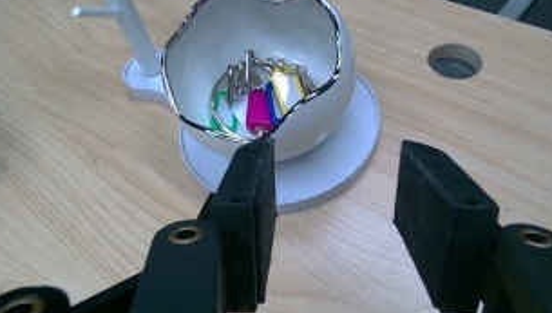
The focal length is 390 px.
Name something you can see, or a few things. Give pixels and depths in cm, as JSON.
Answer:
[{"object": "white egg-shaped bowl", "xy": [261, 60], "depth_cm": 33.9}]

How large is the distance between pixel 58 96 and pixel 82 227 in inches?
6.45

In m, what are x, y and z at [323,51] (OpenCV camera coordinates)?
(0.037, -0.082, 0.305)

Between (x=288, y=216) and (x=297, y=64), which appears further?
(x=297, y=64)

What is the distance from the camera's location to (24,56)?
0.460 m

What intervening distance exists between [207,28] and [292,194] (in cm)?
14.5

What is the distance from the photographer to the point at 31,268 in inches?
11.95

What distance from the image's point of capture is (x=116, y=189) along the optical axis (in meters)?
0.334

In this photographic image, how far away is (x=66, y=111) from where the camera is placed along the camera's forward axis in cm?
39.8

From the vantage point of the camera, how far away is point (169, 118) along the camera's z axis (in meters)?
0.372

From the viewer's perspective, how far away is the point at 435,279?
0.080 metres

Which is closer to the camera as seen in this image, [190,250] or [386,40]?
[190,250]

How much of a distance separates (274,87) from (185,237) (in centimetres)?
25.0

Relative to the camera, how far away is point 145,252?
0.971 ft

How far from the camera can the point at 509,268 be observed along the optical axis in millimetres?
62

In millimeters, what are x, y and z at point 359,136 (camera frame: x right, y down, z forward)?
(67, -16, 310)

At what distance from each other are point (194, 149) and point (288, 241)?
0.109m

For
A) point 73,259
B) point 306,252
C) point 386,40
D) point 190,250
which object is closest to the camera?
point 190,250
